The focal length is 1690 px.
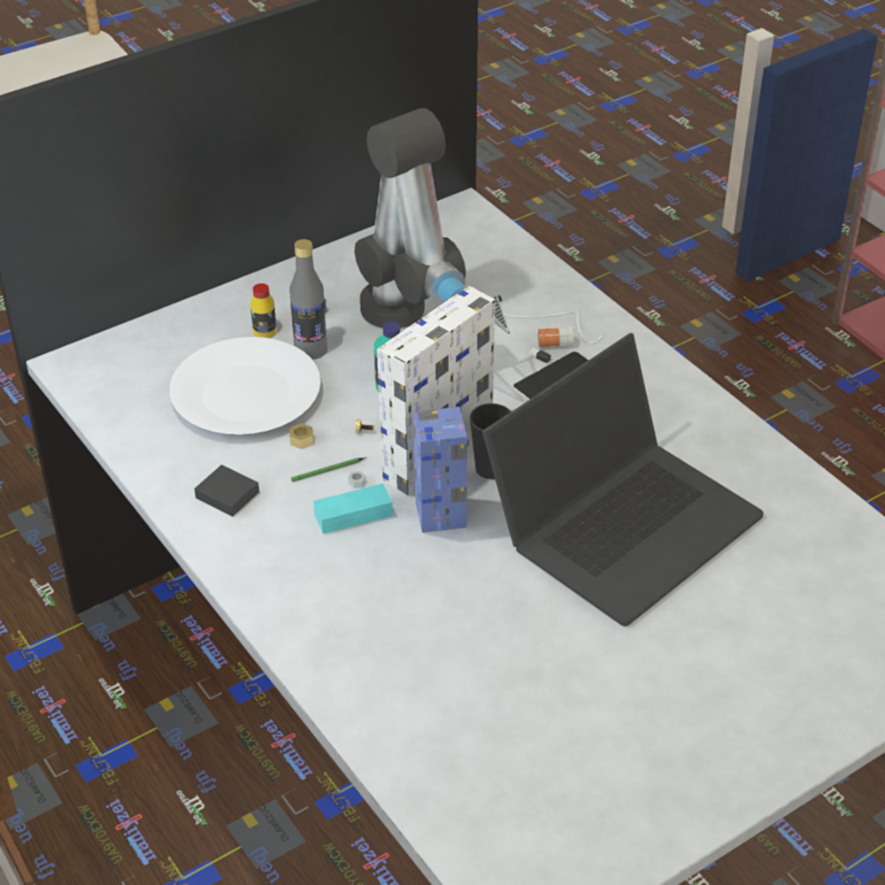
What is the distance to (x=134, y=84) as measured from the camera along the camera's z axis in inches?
111.18

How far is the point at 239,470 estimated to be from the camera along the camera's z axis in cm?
280.6

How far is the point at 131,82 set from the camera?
9.248 feet

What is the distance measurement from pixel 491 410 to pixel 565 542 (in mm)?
259

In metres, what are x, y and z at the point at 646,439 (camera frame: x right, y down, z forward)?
(0.340, -0.005, 2.810)

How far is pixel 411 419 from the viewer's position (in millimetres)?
2660

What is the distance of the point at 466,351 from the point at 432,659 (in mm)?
509

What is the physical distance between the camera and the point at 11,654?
3385 mm

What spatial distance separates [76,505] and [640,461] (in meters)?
1.16

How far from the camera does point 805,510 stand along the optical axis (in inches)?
107.49

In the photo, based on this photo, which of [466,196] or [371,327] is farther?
[466,196]

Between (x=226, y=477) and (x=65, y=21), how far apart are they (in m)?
3.04

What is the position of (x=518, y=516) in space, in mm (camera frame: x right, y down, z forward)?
(119, 116, 2643)

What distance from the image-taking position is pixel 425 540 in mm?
2684

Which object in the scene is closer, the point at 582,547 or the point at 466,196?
the point at 582,547

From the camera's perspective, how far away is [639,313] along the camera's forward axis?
420.1 centimetres

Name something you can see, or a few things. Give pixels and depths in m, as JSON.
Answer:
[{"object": "plate", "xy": [244, 385], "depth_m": 2.963}]

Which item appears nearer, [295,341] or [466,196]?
[295,341]
